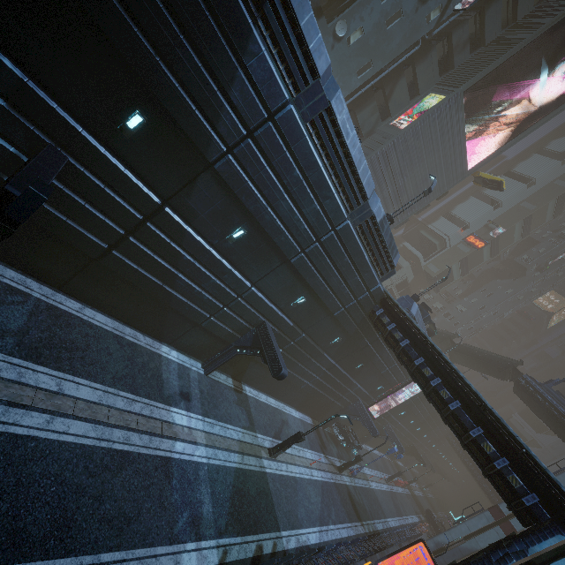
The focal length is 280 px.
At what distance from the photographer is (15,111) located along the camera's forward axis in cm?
799

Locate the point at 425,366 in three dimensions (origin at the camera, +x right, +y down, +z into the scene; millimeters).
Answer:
(7957, 4705, 15766)

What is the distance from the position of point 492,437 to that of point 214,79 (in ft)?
60.0

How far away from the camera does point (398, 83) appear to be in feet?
80.3

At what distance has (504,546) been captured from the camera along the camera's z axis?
11.0m

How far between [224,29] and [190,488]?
16264 millimetres

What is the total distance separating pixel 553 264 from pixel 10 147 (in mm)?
78312

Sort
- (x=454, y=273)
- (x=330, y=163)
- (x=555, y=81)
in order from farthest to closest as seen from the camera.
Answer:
(x=454, y=273) → (x=555, y=81) → (x=330, y=163)

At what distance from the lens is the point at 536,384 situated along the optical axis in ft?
104

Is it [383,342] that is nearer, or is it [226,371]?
[226,371]

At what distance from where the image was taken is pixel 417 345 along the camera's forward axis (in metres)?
16.5

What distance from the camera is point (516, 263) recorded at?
188ft

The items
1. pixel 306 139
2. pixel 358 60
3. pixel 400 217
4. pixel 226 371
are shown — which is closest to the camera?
pixel 306 139

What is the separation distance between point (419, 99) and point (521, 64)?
24064 mm

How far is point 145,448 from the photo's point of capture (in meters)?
10.9

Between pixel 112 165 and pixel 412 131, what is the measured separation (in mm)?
24398

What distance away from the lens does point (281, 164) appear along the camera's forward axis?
11.3 metres

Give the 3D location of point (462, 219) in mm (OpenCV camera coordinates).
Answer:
(31141, -10941, 48969)

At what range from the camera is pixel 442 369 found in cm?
1504

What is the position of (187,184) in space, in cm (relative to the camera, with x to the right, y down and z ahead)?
(-367, -381, 1094)

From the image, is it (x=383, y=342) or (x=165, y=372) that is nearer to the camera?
(x=165, y=372)

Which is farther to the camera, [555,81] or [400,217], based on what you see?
[555,81]

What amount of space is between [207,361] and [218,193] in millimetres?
10434
